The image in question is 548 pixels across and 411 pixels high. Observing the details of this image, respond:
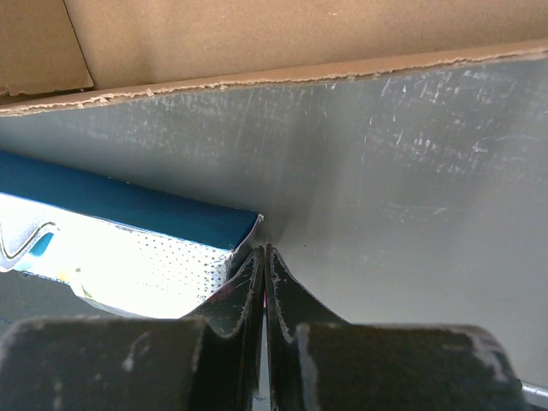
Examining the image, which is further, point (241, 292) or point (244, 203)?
point (244, 203)

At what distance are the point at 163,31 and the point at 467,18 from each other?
0.336 feet

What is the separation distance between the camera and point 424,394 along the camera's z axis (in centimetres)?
2.9

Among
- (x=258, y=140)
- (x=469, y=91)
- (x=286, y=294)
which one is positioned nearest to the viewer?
(x=286, y=294)

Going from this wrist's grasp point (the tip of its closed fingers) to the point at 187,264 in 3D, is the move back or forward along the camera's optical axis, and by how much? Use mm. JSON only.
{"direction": "back", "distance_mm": 21}

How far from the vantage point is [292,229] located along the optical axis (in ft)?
0.49

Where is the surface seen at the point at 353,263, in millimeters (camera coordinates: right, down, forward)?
(35, 25, 150)

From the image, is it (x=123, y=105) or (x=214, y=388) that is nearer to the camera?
(x=214, y=388)

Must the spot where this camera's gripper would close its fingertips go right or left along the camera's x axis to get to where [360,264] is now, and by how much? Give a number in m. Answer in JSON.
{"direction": "right", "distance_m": 0.043}

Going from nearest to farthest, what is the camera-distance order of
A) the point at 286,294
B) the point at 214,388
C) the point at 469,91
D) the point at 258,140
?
the point at 214,388 → the point at 286,294 → the point at 469,91 → the point at 258,140

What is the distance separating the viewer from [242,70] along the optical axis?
0.12m

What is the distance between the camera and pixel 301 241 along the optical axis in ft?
0.49

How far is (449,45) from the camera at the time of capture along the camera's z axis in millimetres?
107

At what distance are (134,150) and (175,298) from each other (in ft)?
0.22

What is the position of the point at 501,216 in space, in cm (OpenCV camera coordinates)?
(8.8, 0.3, 12.9)

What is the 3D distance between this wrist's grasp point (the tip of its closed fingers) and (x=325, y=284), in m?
0.03

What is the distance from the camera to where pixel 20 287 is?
19.8cm

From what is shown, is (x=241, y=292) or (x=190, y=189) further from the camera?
(x=190, y=189)

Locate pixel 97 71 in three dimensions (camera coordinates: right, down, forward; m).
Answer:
(-0.071, -0.055, 0.133)

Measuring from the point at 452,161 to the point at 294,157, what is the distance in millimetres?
59

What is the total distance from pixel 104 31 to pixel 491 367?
0.15 meters

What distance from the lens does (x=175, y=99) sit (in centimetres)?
13.4

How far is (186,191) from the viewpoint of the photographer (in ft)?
0.50

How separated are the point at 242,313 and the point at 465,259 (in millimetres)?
106

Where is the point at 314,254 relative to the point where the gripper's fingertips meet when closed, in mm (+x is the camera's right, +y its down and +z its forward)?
(22, 1, 3)

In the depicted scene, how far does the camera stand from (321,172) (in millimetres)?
136

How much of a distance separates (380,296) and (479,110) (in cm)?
8.7
